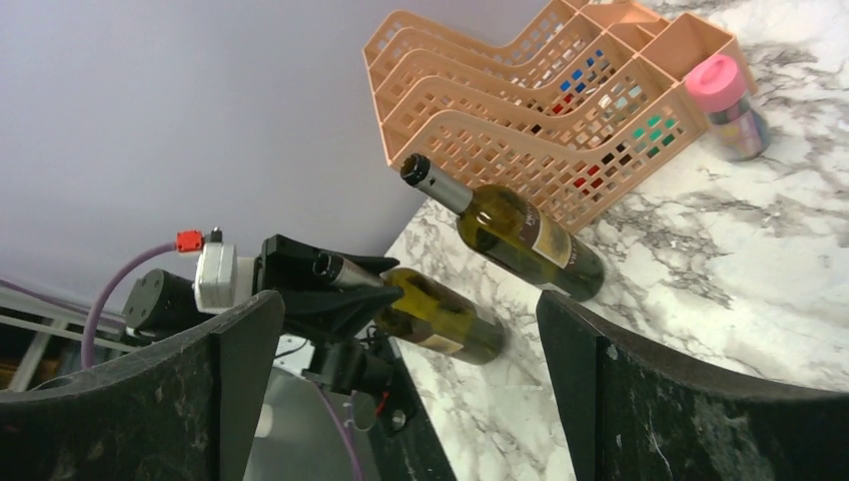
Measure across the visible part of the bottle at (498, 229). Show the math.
Actual span: about 6.9 cm
Opposite edges: (483, 256), (519, 196)
Apparent span = sqrt((519 - 483)^2 + (256 - 196)^2) = 70 px
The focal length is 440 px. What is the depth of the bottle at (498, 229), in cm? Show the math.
Depth = focal length * actual span / apparent span = 440 * 6.9 / 70 = 43.4 cm
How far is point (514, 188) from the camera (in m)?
0.496
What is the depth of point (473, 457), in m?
0.560
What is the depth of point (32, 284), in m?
0.741
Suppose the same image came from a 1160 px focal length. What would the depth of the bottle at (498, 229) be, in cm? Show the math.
Depth = focal length * actual span / apparent span = 1160 * 6.9 / 70 = 114.3 cm
